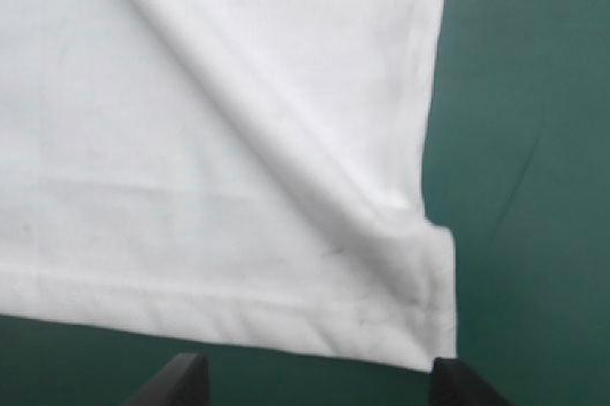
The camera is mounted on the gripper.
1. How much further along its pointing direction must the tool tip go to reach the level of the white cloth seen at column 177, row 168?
10.2 cm
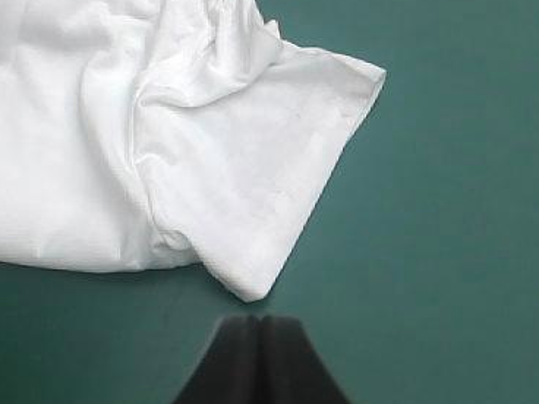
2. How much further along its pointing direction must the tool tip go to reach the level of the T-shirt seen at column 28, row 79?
37.2 cm
